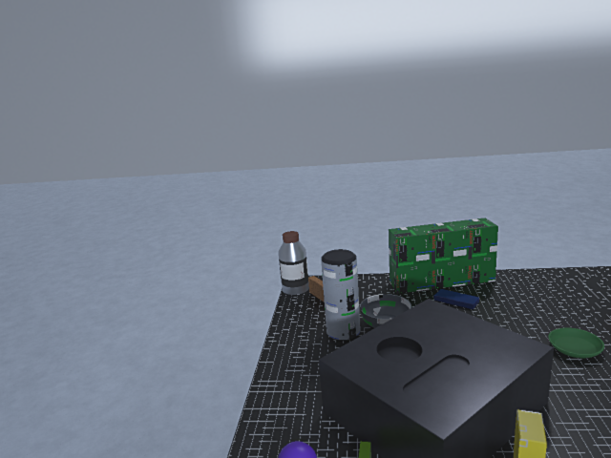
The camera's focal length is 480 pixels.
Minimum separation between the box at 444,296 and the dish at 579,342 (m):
0.126
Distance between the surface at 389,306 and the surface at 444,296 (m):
0.102
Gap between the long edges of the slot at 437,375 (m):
0.029
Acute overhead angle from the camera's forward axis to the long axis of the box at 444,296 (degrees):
51
